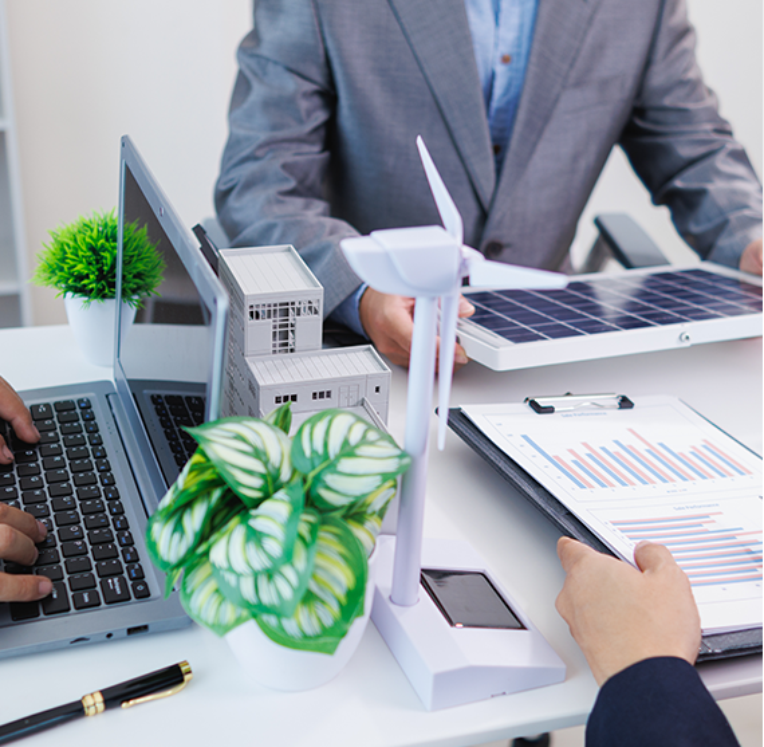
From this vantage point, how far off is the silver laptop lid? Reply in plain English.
Somewhere near 74.8 cm.
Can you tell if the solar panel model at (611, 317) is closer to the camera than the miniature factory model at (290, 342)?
no
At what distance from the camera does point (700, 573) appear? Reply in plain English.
About 71.2 cm from the camera.
